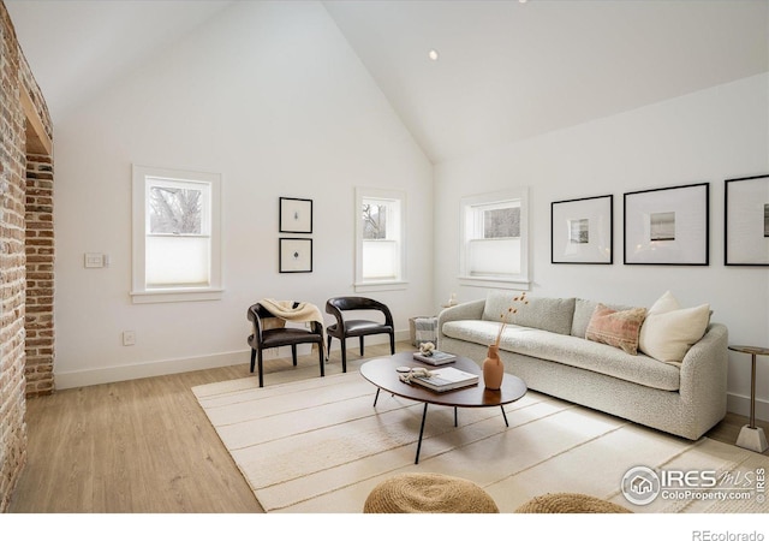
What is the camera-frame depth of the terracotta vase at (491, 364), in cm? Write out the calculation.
Edges: (493, 344), (493, 391)
Real size parallel to the image plane ≈ 29.4 cm
Size in the image = 391 − 344 = 47 px
Focal length ≈ 430 px
Distance = focal length × real size / size in the image = 430 × 29.4 / 47 = 269.0 cm
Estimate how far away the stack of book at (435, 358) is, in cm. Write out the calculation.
Edges: (413, 358), (456, 358)
Real size parallel to the image plane ≈ 33.0 cm
Size in the image = 456 − 413 = 43 px
Distance = focal length × real size / size in the image = 430 × 33.0 / 43 = 330.0 cm
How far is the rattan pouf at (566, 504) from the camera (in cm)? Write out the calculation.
Edges: (515, 511), (631, 511)
Real size parallel to the image plane ≈ 36.1 cm
Size in the image = 631 − 515 = 116 px
Distance = focal length × real size / size in the image = 430 × 36.1 / 116 = 133.8 cm
